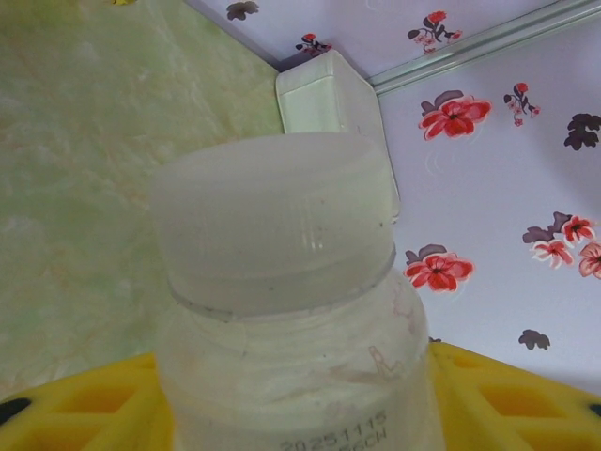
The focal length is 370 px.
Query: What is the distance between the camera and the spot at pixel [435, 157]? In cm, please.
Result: 66.9
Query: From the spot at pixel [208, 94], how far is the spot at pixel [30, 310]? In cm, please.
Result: 27.8
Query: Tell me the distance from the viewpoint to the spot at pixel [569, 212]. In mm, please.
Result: 573
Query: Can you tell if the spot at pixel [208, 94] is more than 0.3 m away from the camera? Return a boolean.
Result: True
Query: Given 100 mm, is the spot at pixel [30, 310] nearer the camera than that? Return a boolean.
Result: False
